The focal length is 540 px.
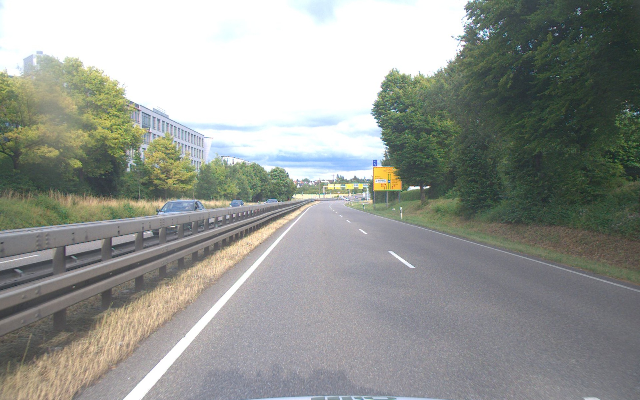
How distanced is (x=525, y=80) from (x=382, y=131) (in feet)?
94.9

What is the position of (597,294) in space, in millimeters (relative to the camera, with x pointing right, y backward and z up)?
(4569, -9034, -1562)

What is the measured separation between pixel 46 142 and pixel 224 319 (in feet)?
126

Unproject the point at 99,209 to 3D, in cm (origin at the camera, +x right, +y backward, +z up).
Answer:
(-1664, -3973, -91)

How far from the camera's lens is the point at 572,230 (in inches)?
865

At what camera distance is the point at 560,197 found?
2470 cm

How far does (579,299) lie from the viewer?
849 cm

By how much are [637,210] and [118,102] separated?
43.9 metres

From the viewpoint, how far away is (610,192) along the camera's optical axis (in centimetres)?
2200

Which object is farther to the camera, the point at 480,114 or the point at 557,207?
the point at 480,114

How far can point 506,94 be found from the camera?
23.3 m

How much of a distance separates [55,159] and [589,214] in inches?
1495

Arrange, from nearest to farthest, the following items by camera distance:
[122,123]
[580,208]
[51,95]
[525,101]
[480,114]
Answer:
[580,208], [525,101], [480,114], [51,95], [122,123]

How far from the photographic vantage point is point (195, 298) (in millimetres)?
8093

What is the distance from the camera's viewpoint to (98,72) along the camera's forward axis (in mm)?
49775

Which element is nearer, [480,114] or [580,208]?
[580,208]

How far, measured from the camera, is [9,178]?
38.8 metres

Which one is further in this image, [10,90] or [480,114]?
[10,90]

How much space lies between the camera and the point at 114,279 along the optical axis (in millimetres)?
6441

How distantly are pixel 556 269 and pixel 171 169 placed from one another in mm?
72040

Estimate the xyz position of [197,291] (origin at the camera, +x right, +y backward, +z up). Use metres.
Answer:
(-2.00, -8.44, -1.42)

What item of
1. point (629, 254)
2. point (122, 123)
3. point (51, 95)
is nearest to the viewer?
point (629, 254)

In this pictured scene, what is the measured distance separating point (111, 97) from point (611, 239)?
43.8 meters
